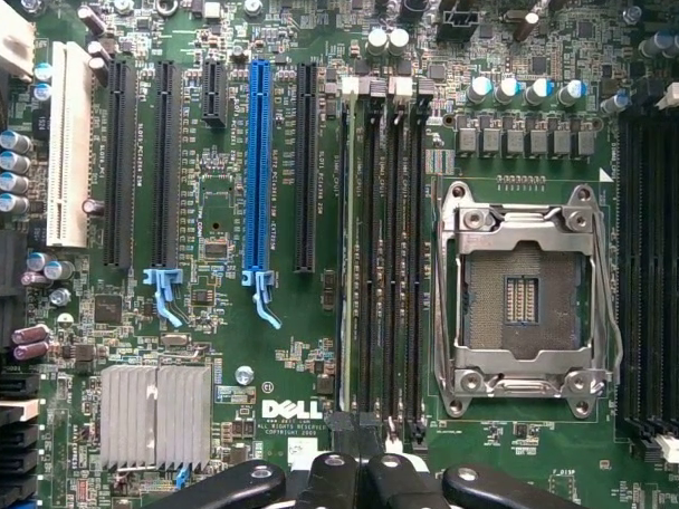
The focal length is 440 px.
1. Could you estimate how far the ram at pixel (342, 258) is from the camera?
19.3 centimetres
2. what depth is the surface at (631, 192) at
19.6 centimetres
3. What's the z-distance of the exposed socket at pixel (523, 286) from the camera?
19.3 centimetres
4. Quick check: how far is the ram at pixel (342, 258) from the surface at (87, 282)?
11.4 centimetres
5. So how far away from us is the surface at (364, 80) in this picture?
19.5 centimetres
6. How far is the surface at (102, 92) from me, looking through this camera?
19.5 centimetres
7. Guess how far the surface at (78, 163) is from the lens.
18.6 centimetres
8. What is the depth value of the surface at (566, 366)?
18.9 centimetres
